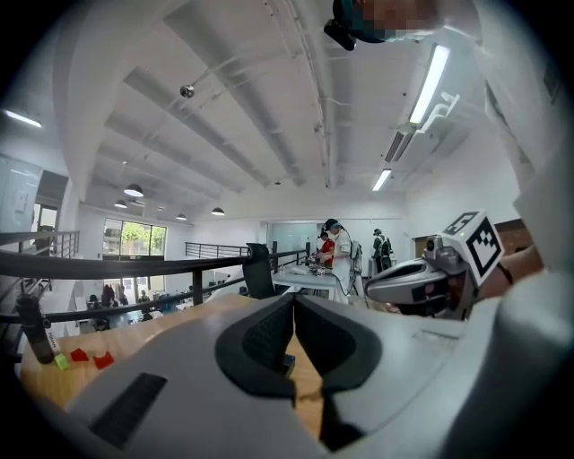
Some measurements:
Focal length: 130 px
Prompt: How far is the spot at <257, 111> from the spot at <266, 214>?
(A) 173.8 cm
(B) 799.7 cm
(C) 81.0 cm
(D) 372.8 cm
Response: (D)

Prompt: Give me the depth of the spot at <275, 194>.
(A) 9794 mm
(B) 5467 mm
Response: (B)

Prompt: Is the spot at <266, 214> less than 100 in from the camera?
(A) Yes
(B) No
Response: (B)

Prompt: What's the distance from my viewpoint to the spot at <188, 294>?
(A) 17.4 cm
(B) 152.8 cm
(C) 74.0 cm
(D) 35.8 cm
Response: (C)

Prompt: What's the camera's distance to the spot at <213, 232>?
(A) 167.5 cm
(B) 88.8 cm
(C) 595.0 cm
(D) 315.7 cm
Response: (C)

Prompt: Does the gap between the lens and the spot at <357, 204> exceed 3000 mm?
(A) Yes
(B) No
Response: (A)

